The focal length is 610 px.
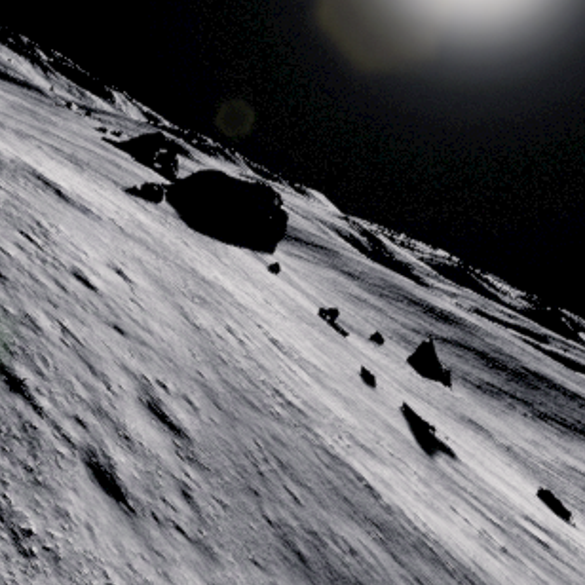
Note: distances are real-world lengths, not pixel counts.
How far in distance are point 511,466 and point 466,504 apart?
25.6 meters

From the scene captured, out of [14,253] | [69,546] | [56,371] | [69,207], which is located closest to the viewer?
[69,546]

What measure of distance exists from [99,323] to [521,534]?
62.9 ft

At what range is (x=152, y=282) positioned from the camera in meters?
21.5

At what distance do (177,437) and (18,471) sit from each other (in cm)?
450

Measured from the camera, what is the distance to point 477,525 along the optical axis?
23.0 metres

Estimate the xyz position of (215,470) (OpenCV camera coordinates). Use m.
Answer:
(-1.64, 3.40, 12.91)

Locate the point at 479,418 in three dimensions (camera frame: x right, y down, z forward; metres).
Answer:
(15.96, 10.49, 62.72)

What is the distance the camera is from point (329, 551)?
13414mm

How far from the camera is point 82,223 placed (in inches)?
890

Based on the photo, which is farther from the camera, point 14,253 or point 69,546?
point 14,253

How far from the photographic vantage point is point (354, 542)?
47.5ft

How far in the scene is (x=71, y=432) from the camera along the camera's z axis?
10.2m

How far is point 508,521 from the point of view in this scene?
2761 centimetres

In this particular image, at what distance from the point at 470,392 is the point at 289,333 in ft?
150

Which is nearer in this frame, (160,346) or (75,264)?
(160,346)

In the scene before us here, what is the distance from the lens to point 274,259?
7599cm

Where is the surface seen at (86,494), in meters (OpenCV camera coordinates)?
(-3.08, 2.92, 9.29)

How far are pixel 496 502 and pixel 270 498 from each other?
18.7 m

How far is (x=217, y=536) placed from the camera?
36.5 feet

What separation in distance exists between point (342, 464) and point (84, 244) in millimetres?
10379

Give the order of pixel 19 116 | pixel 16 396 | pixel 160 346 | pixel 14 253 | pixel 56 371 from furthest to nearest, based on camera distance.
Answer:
1. pixel 19 116
2. pixel 160 346
3. pixel 14 253
4. pixel 56 371
5. pixel 16 396

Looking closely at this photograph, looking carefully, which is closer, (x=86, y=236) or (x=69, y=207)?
(x=86, y=236)
